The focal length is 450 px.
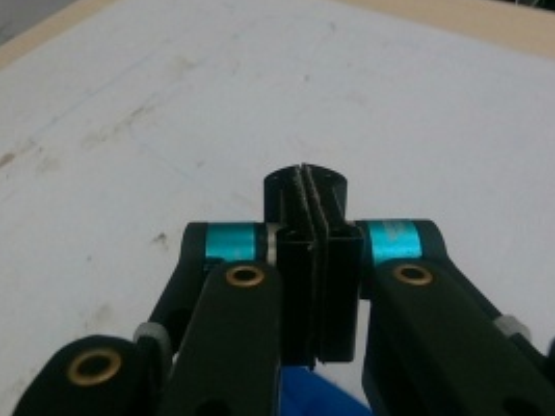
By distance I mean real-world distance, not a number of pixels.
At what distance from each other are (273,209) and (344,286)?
1.28 inches

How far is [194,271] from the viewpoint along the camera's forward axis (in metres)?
0.087

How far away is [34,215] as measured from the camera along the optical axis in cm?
28.6

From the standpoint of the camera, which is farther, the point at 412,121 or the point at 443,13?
the point at 443,13

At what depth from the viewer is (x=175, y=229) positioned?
0.842ft

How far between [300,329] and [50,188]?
10.50 inches

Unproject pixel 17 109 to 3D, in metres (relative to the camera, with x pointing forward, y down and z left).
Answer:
(0.373, -0.084, 0.222)

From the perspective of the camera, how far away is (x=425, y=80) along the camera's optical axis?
0.298 m

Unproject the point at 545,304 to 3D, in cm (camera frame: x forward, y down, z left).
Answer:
(19.4, 4.1, -11.2)

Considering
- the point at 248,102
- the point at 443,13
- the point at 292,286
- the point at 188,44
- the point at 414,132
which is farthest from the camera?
the point at 188,44

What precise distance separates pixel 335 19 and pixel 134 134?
184 mm

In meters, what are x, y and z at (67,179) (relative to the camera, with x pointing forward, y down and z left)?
(0.302, -0.019, 0.144)

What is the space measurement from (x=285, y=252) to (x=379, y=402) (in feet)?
0.100

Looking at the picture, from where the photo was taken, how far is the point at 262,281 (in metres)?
0.073

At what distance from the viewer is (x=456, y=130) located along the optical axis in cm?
26.6

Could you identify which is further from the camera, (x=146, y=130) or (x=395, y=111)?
(x=146, y=130)

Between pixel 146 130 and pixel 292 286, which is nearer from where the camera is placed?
pixel 292 286

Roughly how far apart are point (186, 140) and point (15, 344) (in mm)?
159

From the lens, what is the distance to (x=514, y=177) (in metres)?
0.237

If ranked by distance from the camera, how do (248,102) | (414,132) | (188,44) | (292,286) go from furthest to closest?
(188,44), (248,102), (414,132), (292,286)

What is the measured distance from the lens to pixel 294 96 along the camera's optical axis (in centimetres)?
31.2

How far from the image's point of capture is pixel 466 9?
33.9cm

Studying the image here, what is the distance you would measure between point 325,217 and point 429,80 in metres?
0.239
